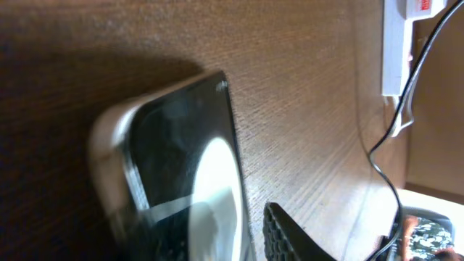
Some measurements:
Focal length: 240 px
Q: Would you say the phone is left or right of the gripper?
A: Pretty sure it's left.
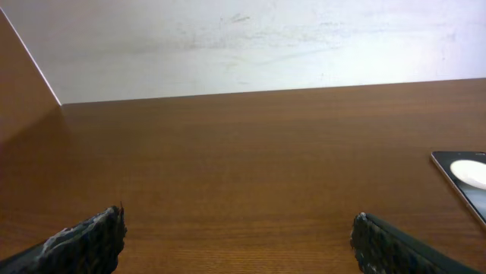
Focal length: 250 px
Q: Would you say the phone is left or right of the gripper?
A: Pretty sure it's right.
